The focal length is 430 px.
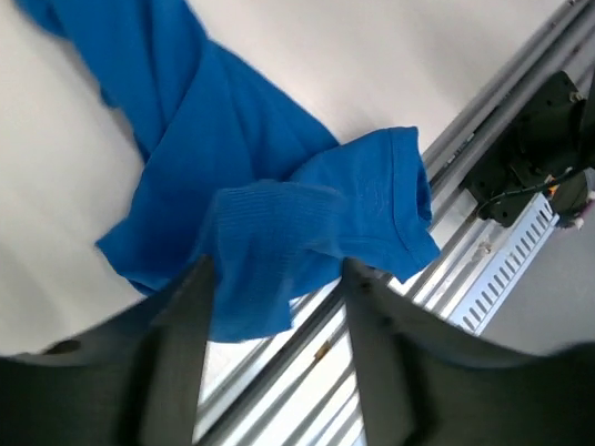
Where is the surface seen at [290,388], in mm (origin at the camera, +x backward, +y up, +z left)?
(-353, -134, 6)

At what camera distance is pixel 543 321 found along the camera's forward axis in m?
0.463

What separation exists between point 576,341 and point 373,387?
1.575 feet

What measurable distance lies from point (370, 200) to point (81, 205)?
0.218 meters

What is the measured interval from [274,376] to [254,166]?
0.167 meters

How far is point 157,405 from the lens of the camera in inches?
3.18

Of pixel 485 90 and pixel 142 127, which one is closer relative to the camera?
pixel 142 127

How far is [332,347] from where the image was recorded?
36.9 centimetres

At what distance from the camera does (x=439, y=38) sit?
1.438ft

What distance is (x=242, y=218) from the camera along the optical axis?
0.158m

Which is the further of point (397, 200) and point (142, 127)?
point (397, 200)

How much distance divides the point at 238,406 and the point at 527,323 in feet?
1.018

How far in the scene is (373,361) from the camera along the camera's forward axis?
0.331ft

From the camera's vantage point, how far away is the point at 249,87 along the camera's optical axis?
331mm

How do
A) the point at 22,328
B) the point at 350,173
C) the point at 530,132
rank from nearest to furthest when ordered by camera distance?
the point at 22,328 → the point at 350,173 → the point at 530,132

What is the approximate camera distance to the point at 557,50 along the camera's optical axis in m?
0.505

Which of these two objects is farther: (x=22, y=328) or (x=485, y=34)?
(x=485, y=34)

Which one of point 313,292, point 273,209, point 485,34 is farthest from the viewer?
point 485,34

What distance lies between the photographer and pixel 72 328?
0.297 meters

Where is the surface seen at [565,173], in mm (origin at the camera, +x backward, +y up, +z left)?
(-422, 48, -260)

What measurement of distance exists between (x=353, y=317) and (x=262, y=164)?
222 mm

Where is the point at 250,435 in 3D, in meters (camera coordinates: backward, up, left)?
(-0.338, -0.165, 0.037)

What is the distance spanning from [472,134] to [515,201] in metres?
0.081
